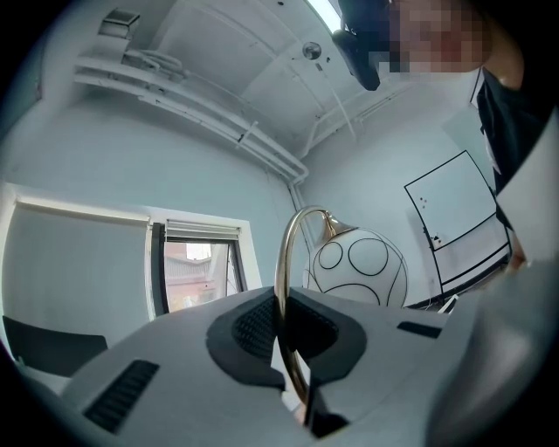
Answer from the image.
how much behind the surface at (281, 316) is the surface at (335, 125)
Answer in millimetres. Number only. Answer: 1876
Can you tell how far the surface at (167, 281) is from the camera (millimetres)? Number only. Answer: 765
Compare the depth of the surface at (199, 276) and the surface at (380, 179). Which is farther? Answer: surface at (380, 179)
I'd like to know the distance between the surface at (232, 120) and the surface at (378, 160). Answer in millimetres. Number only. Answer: 2132
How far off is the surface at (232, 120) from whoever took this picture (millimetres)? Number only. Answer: 1165
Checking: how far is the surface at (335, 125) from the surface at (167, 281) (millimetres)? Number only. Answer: 3139
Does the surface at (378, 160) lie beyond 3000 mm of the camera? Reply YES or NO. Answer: NO
